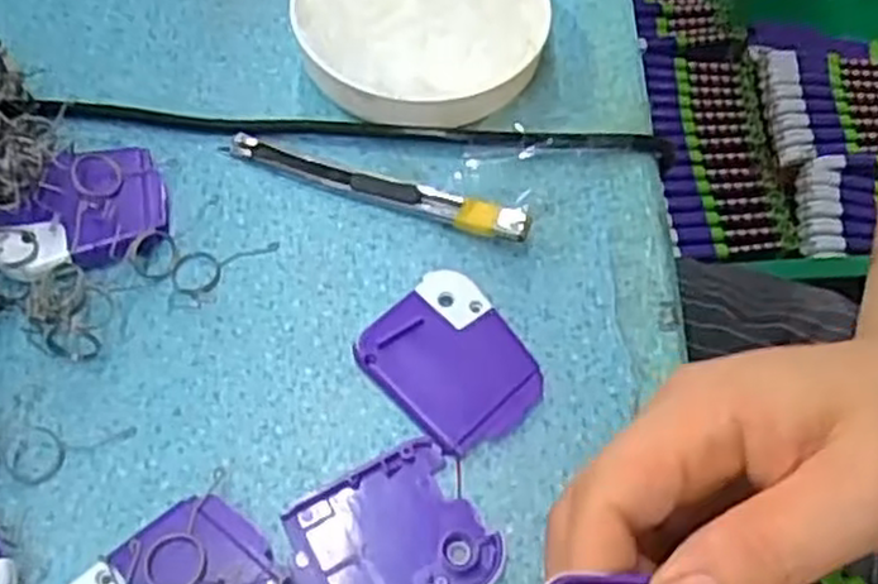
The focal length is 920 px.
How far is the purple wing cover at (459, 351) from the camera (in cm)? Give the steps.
Edges: (396, 302), (512, 431)
True size across the line of sight ~ 6.2 cm
Apparent size = sqrt((512 - 396)**2 + (431 - 302)**2) = 173 px
Depth = focal length * true size / apparent size = 920 * 6.2 / 173 = 33.0 cm
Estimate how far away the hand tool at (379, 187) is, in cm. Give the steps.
Edges: (231, 149), (528, 230)
True size across the line of sight ~ 12.1 cm
Apparent size = sqrt((528 - 231)**2 + (230 - 149)**2) = 308 px
Depth = focal length * true size / apparent size = 920 * 12.1 / 308 = 36.1 cm
